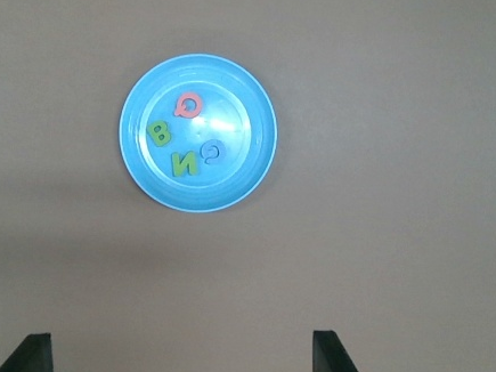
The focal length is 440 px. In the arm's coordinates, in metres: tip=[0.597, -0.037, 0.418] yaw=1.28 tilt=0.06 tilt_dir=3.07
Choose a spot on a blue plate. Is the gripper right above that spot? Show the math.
Blue plate: at (197, 120)
Where the gripper would land: (204, 206)
Offset right in the picture ≈ -0.006 m
Offset up in the picture ≈ 0.111 m
Picture right, in the arm's axes = (cos(yaw), sin(yaw)) = (cos(1.28), sin(1.28)) = (0.287, 0.958)
Picture up, in the arm's axes = (-sin(yaw), cos(yaw)) = (-0.958, 0.287)
Move = offset right · picture right + offset up · picture up = -0.006 · (0.287, 0.958) + 0.111 · (-0.958, 0.287) = (-0.108, 0.026) m
Target = tip + move = (0.597, -0.037) + (-0.108, 0.026) = (0.489, -0.011) m
Distance to move = √((-0.108)² + 0.026²) = 0.111 m
Lined up (within 0.02 m)? 0.111 ≥ 0.02, so no
